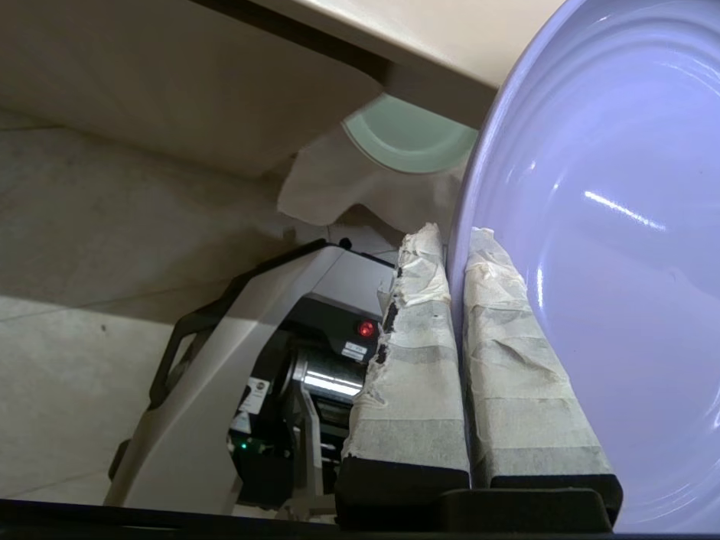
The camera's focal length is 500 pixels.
- Please report the distance between the lens and the surface at [47, 119]. Measure in centimeters.
- 90 cm
- Estimate the distance that separates the surface at [47, 119] and the surface at [429, 53]. Measure in centimeters.
- 93 cm
- Is the surface at [297, 234] nearer to the camera than the surface at [429, 53], or the other way round?
- The surface at [429, 53]
- distance camera the surface at [118, 222]
Measure in centimeters.
- 95 cm
- Please estimate how far the surface at [118, 222] lies from the surface at [297, 234]. Measure in centimeters.
- 33 cm
- Need to know the nearer one: the surface at [137, 418] or the surface at [407, 116].
- The surface at [407, 116]
